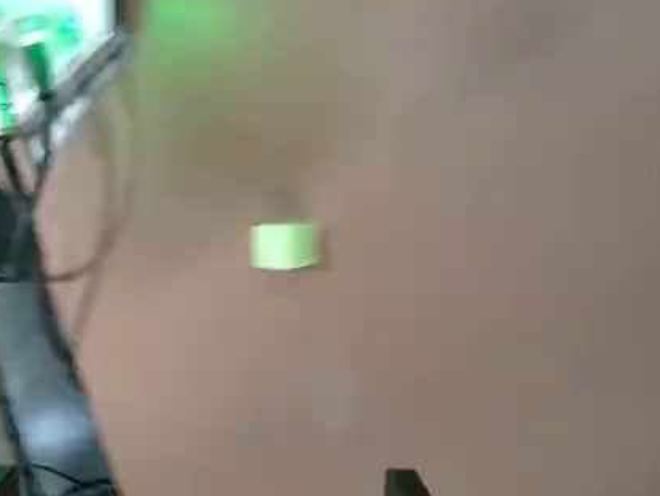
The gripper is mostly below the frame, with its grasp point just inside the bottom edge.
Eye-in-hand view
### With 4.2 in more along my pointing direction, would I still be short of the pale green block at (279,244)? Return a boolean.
True

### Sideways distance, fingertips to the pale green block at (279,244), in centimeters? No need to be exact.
right: 3

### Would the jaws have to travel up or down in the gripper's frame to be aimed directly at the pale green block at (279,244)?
up

